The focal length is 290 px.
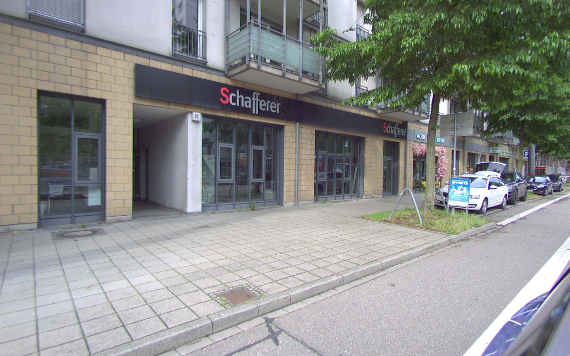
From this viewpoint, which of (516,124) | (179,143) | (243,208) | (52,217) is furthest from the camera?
(516,124)

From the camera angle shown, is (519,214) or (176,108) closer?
(176,108)

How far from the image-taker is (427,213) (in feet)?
28.1

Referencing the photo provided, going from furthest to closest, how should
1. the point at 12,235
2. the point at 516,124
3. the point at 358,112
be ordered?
the point at 516,124
the point at 358,112
the point at 12,235

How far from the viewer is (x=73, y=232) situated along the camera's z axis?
621cm

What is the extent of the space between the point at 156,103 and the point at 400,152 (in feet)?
44.1

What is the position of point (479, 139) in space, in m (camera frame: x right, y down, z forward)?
(17.17, -2.88, 25.46)

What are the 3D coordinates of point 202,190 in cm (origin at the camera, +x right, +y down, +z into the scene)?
(-281, 54, 1059)

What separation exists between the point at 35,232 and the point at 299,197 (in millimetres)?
7968

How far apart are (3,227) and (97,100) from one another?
3.33 m

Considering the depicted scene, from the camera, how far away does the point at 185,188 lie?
884 cm

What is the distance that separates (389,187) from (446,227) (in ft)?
35.1

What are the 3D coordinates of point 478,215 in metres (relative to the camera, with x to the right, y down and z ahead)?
(6.50, 1.31, 9.70)

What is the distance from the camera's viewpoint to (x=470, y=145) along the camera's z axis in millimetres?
23879

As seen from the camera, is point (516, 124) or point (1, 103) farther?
point (516, 124)

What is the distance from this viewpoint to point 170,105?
827 centimetres

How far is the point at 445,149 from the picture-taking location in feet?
66.7

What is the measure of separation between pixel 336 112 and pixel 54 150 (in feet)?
33.6

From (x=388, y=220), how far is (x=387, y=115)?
8.72m

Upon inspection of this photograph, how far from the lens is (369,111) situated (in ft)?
47.9

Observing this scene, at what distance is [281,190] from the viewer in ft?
37.2

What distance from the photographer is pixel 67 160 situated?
7129mm

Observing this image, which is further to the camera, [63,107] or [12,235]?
[63,107]
